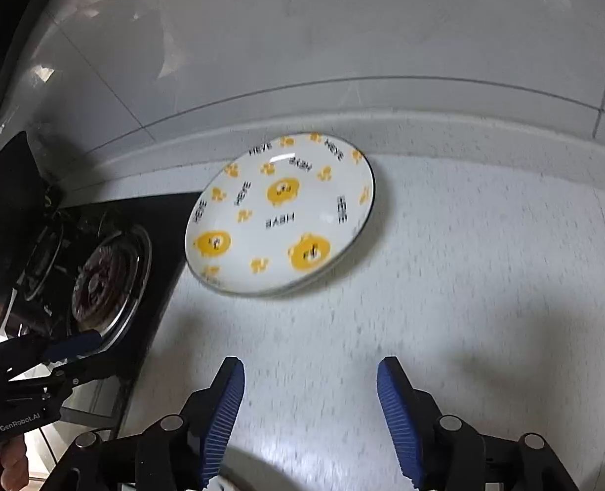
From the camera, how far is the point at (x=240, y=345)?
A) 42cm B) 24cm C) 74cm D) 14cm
B) 24cm

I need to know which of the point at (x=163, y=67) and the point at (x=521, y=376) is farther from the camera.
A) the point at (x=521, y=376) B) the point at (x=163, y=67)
B) the point at (x=163, y=67)

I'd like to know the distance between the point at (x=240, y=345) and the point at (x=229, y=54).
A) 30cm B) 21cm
A) 30cm

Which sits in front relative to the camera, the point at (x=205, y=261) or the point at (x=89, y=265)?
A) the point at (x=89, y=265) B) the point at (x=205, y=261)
B) the point at (x=205, y=261)

